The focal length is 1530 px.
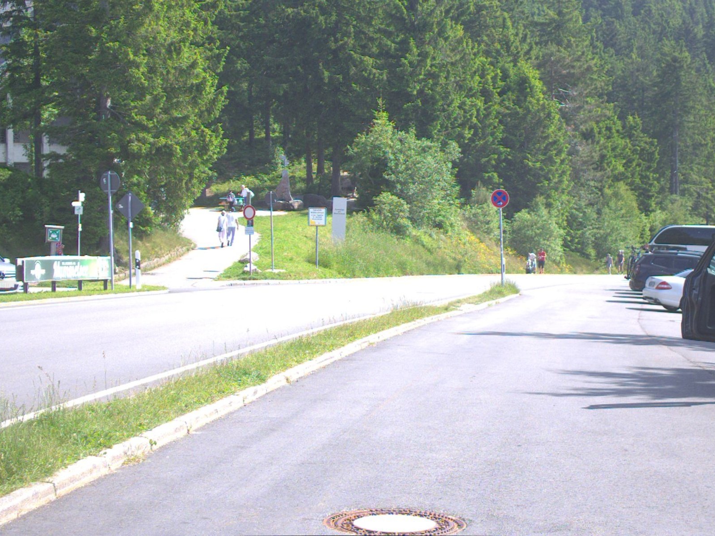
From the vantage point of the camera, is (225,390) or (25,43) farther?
(25,43)

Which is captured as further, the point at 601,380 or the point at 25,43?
the point at 25,43

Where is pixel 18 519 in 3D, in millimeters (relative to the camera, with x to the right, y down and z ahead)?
(-1793, 1322, 8094)

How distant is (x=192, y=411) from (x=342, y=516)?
13.4 feet

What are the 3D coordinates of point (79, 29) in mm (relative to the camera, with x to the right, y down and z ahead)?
(-10747, -9145, 59121)

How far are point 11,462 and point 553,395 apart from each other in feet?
24.6

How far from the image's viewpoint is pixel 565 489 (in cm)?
953

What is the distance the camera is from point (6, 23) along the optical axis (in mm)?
72442

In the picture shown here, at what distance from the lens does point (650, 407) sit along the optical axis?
14147 millimetres

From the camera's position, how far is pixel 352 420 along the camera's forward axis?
504 inches

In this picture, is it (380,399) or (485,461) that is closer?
(485,461)

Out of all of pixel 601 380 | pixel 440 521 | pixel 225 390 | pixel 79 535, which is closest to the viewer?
pixel 79 535

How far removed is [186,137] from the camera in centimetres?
5894

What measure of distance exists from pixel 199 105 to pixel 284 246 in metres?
11.7

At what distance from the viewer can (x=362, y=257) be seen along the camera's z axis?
71.1m

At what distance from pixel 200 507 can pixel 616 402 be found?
683 centimetres

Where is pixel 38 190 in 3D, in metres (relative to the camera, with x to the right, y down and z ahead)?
(-12.73, -3.08, 61.13)

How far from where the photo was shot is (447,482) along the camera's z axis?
968 centimetres

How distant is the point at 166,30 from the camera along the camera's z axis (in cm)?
5777

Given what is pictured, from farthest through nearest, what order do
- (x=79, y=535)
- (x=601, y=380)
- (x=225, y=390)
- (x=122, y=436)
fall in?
(x=601, y=380) > (x=225, y=390) > (x=122, y=436) > (x=79, y=535)

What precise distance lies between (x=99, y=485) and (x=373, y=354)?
1044cm

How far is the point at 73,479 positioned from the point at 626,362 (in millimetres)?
11679

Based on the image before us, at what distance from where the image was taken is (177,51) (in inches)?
2317
